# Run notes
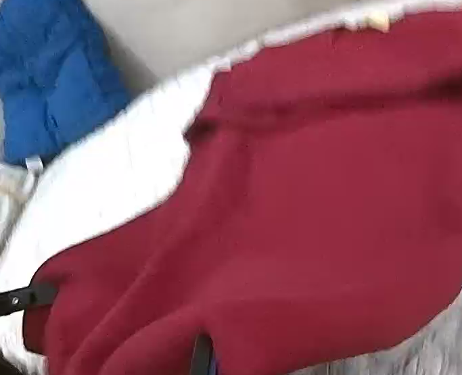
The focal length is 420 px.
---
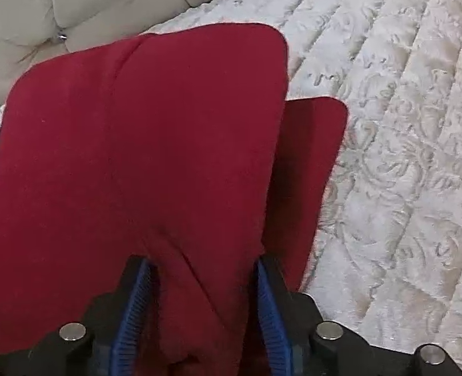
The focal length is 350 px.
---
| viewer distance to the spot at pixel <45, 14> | 32cm. |
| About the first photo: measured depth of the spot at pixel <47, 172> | 98cm. |
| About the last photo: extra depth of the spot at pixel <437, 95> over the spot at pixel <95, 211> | 3cm. |
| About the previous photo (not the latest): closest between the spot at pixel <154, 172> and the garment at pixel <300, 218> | The garment at pixel <300, 218>. |
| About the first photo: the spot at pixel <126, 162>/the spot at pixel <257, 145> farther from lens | The spot at pixel <126, 162>. |
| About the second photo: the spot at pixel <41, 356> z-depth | 6cm. |
